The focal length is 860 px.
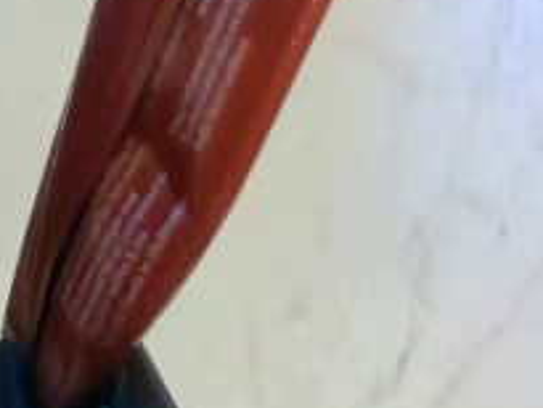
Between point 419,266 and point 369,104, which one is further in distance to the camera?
point 419,266

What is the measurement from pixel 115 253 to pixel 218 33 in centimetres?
2.2

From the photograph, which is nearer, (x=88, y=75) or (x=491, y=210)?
(x=88, y=75)

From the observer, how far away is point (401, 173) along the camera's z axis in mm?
231

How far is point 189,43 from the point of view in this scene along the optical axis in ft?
0.231

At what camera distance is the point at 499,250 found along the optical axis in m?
0.239

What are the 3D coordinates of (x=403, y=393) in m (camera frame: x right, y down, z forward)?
(0.035, 0.054, 0.274)

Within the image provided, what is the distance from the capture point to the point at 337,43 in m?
0.214

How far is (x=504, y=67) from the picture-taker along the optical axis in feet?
0.689

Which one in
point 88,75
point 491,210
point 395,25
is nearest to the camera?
point 88,75

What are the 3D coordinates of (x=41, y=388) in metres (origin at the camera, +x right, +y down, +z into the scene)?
(-0.023, 0.018, 0.084)

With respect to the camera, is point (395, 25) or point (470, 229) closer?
point (395, 25)

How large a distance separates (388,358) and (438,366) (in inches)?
0.52

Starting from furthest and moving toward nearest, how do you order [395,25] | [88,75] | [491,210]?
[491,210], [395,25], [88,75]

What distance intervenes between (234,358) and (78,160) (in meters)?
0.212

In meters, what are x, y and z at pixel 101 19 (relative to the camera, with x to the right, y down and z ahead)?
(-0.015, -0.016, 0.075)

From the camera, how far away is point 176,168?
74mm

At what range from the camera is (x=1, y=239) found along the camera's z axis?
27.5 cm

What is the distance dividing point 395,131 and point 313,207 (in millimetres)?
33

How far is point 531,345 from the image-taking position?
25.5cm

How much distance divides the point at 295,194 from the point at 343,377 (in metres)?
0.065

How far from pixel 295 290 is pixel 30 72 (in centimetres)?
9.8

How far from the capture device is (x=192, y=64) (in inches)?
2.80
